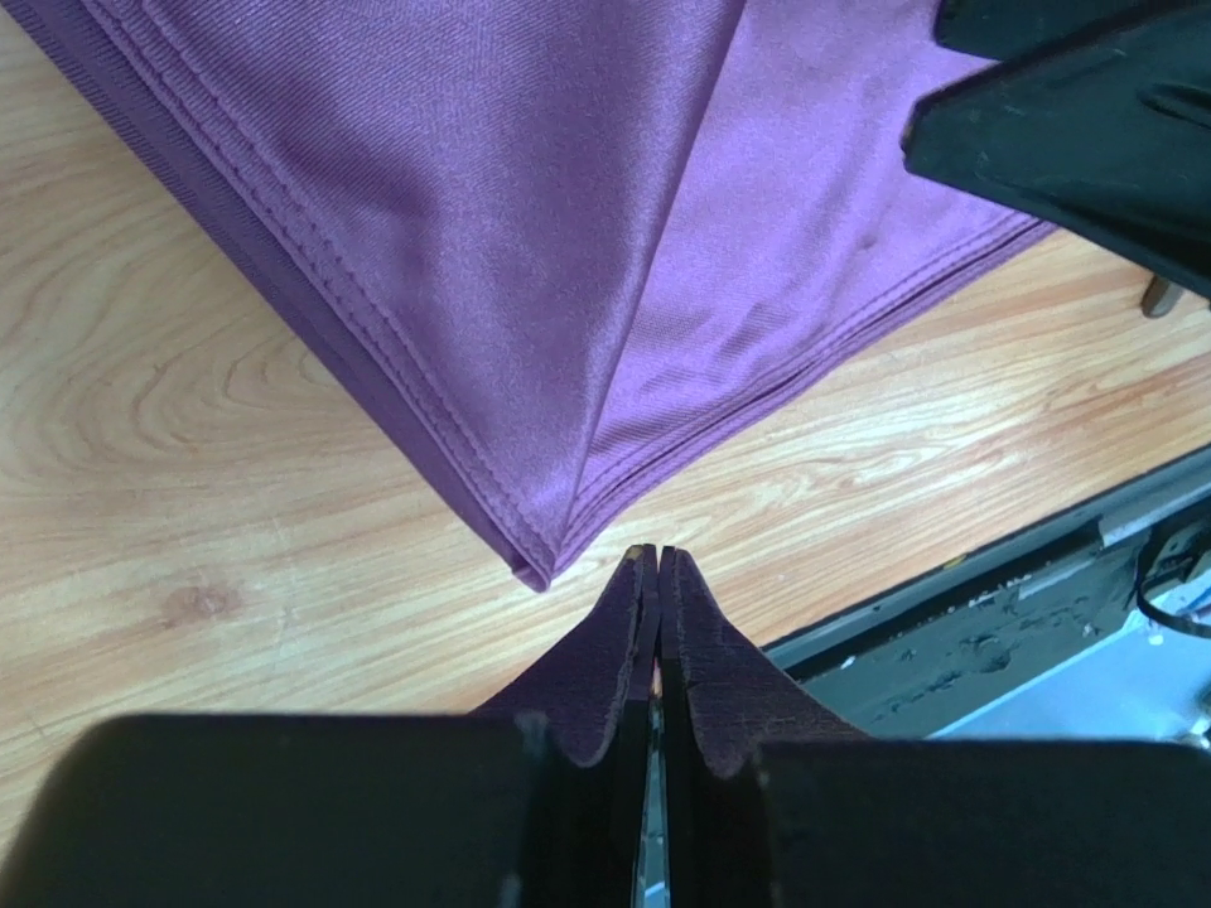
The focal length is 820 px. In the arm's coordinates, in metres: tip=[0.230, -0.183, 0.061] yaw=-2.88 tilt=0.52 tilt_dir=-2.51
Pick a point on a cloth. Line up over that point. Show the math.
Cloth: at (569, 209)
Where the gripper would land: (565, 434)
Error right in the image ≈ 0.006 m
Error up in the image ≈ 0.048 m
Image right, in the arm's axes = (cos(yaw), sin(yaw)) = (cos(-2.88), sin(-2.88)) = (-0.966, -0.259)
Image up, in the arm's axes = (-sin(yaw), cos(yaw)) = (0.259, -0.966)
Move = error right × image right + error up × image up = 0.006 × (-0.966, -0.259) + 0.048 × (0.259, -0.966) = (0.007, -0.048) m
New position = tip + move = (0.230, -0.183) + (0.007, -0.048) = (0.237, -0.231) m
Length of the move = √(0.007² + (-0.048)²) = 0.049 m
Lined up to begin with (within 0.02 m)? 0.049 ≥ 0.02, so no
